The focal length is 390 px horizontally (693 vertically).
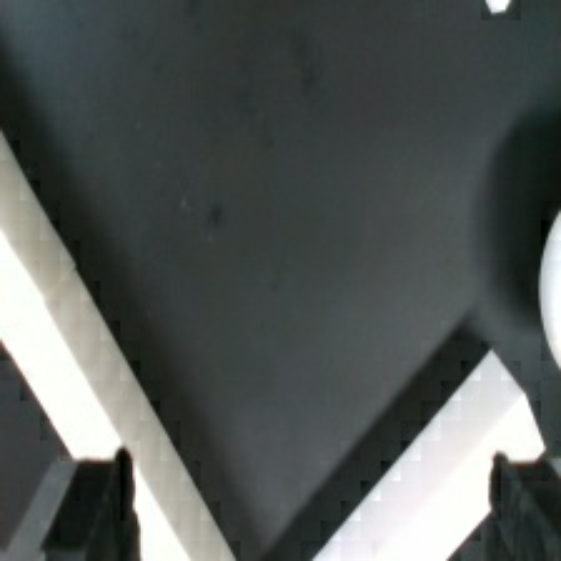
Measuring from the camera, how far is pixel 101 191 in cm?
18.9

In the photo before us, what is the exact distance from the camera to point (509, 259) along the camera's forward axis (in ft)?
0.667

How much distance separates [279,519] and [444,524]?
0.087 metres

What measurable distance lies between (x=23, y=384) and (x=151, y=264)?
0.077 metres

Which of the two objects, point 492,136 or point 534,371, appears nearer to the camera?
point 492,136

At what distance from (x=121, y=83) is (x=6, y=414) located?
4.61 inches

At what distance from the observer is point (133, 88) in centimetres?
18.2

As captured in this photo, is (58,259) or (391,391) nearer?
(58,259)

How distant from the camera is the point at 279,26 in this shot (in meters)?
0.180

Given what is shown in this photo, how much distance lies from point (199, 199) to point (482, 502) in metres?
0.158

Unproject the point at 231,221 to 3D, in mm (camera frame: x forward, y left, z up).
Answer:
(194, 26, 15)

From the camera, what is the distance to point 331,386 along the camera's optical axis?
0.692 ft

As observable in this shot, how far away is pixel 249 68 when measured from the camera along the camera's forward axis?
0.599 feet

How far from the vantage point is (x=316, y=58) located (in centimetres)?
18.3

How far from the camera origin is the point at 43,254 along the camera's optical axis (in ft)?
0.585

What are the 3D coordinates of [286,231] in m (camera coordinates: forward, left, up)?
(0.196, -0.001, 0.012)

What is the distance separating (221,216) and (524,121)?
0.149 m

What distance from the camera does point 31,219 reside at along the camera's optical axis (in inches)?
7.08

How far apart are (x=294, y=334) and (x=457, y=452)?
85 millimetres

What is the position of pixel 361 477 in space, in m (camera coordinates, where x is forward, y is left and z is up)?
(0.221, -0.043, -0.063)

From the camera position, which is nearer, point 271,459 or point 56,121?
point 56,121
